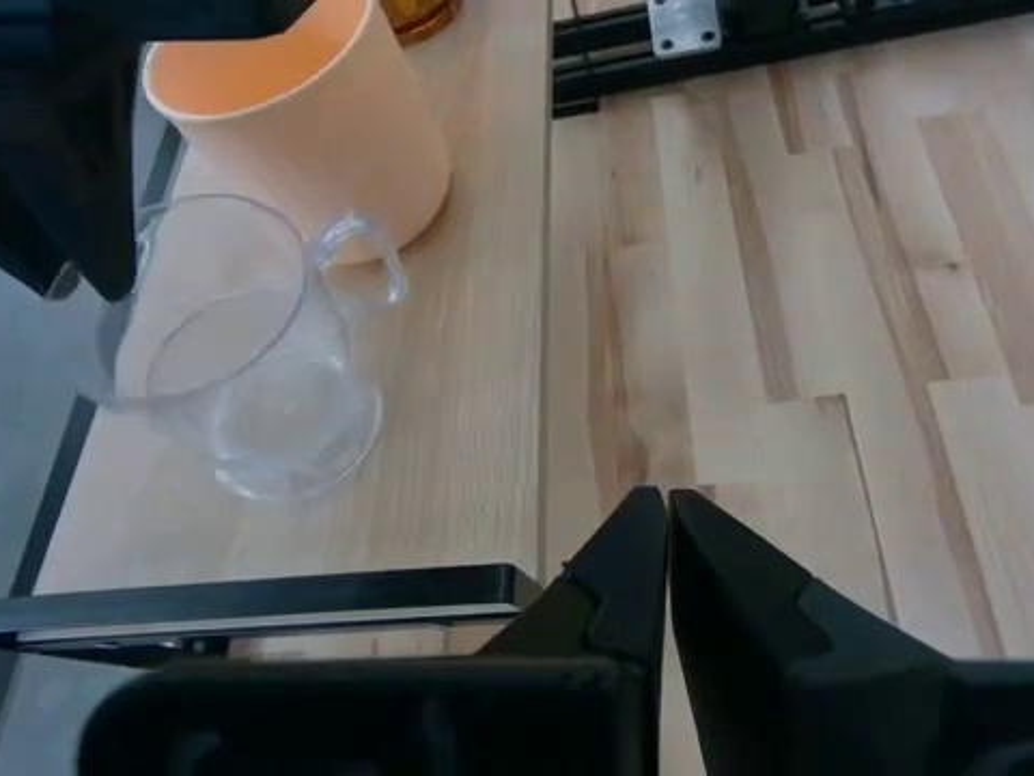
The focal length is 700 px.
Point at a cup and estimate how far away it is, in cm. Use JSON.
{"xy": [300, 108], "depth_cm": 22.5}
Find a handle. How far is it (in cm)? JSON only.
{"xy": [352, 227], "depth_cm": 26.5}
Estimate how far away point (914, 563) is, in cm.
34.4
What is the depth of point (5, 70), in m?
0.138
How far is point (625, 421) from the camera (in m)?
0.409
